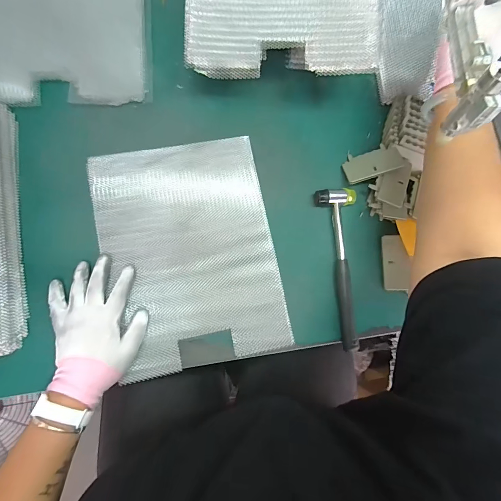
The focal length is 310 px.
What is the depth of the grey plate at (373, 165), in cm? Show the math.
Opposite edges: (344, 173), (401, 155)
Actual span ≈ 9.5 cm
Apparent span = √((401 - 344)² + (173 - 155)²) = 60 px
Depth = focal length × actual span / apparent span = 310 × 9.5 / 60 = 49.1 cm
